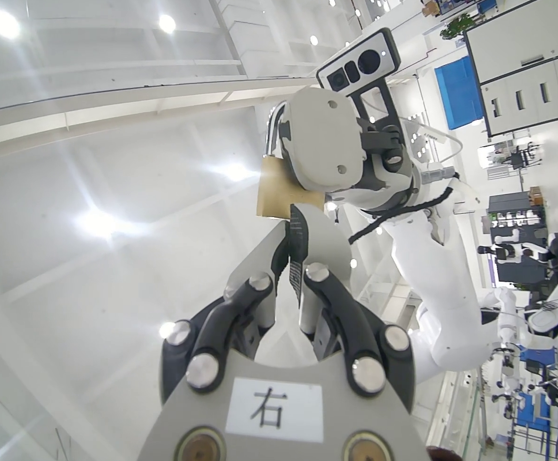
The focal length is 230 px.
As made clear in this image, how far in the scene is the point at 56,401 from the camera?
2243 mm

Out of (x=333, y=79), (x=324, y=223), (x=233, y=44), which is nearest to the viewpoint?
(x=324, y=223)

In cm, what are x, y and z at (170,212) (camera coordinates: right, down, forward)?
(-152.9, -27.1, 320.4)

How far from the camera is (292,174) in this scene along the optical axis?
11.8cm

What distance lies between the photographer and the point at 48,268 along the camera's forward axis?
7.751ft

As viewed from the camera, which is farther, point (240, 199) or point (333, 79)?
point (240, 199)

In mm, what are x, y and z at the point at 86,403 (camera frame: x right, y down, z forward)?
(-2184, 1975, 2392)

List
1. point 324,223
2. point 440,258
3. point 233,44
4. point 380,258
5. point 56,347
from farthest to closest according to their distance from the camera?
point 380,258
point 233,44
point 56,347
point 440,258
point 324,223

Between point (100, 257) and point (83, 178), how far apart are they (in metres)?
1.00

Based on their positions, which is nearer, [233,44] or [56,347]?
[56,347]

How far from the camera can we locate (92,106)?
2.38m

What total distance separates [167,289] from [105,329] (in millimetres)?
821

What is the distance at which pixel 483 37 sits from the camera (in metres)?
1.12

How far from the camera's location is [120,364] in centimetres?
265.6

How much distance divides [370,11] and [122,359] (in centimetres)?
779.6

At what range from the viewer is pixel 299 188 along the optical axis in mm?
121

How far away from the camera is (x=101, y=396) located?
8.141 ft

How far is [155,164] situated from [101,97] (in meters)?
0.99

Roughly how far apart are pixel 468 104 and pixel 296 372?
80.73 inches

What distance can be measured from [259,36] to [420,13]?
2.98 metres

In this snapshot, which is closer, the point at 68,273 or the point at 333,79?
the point at 333,79

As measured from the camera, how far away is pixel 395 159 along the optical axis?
0.453ft

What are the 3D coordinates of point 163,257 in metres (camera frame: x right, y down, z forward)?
(-1.568, 0.367, 3.097)
